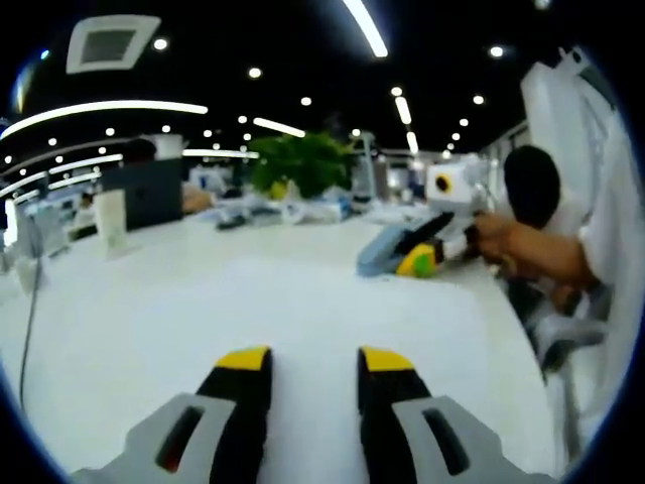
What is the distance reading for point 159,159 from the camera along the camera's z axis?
20.58 inches

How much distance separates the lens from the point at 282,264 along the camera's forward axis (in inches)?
10.94

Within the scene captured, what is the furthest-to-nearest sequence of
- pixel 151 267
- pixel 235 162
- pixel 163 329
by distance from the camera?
pixel 235 162
pixel 151 267
pixel 163 329

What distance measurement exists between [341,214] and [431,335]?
1.537 feet

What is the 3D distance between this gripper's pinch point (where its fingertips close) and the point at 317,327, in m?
0.031

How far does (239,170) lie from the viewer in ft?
17.390

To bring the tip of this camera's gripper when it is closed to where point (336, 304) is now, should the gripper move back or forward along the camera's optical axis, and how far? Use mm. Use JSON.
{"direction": "forward", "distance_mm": 63}

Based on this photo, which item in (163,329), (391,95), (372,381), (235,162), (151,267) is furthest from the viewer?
(235,162)

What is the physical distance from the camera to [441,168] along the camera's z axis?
9.39 inches

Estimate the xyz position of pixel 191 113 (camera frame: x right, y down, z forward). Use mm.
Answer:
(-2994, -3183, 3587)

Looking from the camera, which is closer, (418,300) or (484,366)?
(484,366)

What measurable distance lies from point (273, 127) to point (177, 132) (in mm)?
2714

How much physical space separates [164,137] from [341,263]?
6.250m

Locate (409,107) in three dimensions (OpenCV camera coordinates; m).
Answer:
(1.934, -3.071, 3.584)

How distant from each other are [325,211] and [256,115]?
5.243m

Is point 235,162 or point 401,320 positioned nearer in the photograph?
point 401,320

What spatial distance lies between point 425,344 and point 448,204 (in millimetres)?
208

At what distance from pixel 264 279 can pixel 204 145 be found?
6216mm

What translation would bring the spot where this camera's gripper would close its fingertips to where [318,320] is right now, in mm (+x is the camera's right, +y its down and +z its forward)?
(2, 5, 39)

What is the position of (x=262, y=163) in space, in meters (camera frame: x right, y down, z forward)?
(-0.166, -0.248, 0.570)

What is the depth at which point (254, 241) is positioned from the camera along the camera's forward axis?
390 mm

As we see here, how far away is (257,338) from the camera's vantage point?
13.7cm

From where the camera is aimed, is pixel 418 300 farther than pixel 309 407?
Yes

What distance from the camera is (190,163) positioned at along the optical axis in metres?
4.686

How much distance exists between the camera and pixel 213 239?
40.7 cm

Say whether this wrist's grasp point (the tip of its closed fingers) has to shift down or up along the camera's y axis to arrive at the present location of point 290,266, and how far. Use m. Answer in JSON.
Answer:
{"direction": "up", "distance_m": 0.029}

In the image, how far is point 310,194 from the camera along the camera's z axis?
0.589 metres
